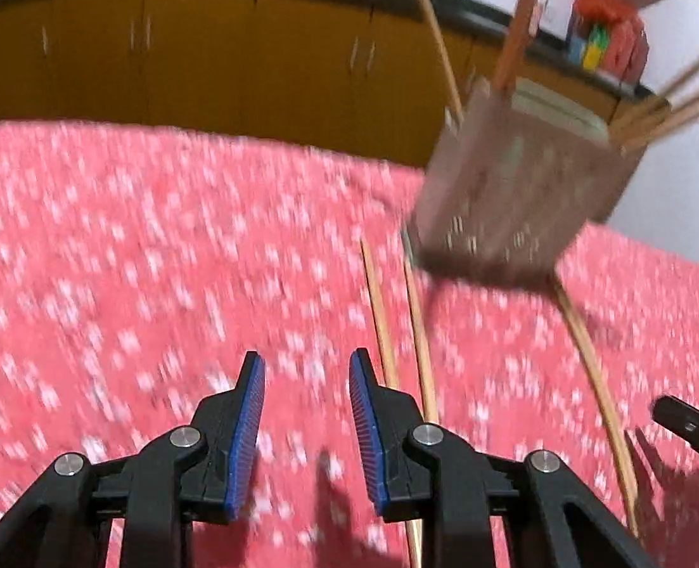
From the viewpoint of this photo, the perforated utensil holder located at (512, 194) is 24.0 centimetres away.
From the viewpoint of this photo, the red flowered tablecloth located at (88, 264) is 21.0 centimetres away.
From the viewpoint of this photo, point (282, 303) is 23.4 centimetres away.
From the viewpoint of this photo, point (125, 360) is 17.7 centimetres away.
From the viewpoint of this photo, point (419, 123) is 136.9 centimetres away.
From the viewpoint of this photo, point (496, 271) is 29.5 centimetres away.
